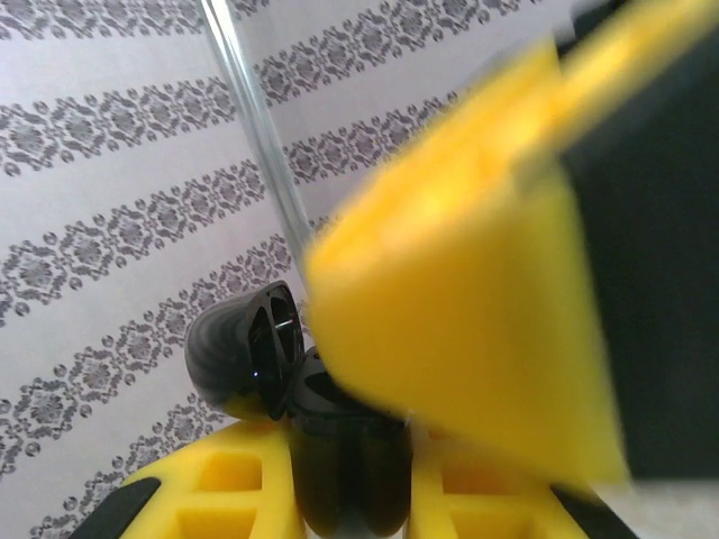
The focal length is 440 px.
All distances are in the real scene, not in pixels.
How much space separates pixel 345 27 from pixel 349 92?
86mm

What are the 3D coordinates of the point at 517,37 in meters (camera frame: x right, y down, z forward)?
(0.196, -0.280, 0.520)

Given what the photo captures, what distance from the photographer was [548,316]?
0.038 metres

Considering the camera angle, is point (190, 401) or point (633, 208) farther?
point (190, 401)

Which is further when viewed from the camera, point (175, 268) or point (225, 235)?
point (225, 235)

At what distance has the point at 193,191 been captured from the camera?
2.129 ft

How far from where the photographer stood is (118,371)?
1.761 ft

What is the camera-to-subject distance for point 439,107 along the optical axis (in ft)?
1.967

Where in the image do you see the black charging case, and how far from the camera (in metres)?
(346, 472), 0.065 metres

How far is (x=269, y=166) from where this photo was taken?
75.5cm

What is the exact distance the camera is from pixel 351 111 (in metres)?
0.664

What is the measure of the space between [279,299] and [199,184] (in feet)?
2.031

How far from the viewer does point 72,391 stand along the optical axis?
492mm

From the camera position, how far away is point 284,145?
74.9 cm

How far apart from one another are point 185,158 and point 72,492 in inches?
17.48

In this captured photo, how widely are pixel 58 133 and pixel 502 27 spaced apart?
0.534m

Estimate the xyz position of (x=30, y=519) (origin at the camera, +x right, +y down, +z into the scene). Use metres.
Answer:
(-0.330, 0.253, 0.450)

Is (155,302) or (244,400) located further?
(155,302)
